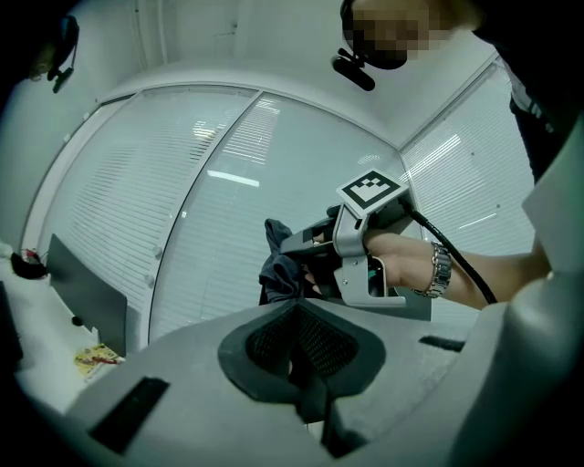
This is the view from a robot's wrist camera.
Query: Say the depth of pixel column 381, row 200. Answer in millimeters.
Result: 126 millimeters
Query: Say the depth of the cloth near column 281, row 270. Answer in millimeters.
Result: 181 millimeters
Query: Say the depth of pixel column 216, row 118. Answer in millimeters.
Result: 568 millimeters
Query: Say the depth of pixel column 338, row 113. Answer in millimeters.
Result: 873 millimeters
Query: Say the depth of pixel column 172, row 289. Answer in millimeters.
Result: 340 millimeters
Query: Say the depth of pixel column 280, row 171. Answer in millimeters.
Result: 567 millimeters
